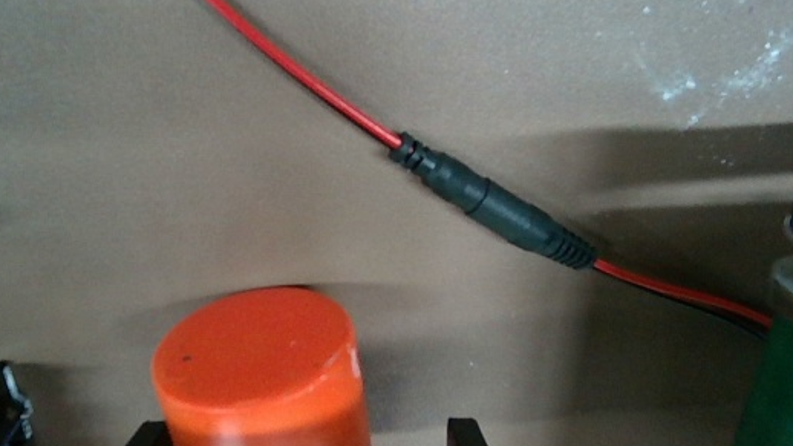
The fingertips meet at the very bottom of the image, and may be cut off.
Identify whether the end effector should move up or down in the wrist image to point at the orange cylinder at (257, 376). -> up
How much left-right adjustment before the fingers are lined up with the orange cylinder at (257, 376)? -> 0.8 cm left
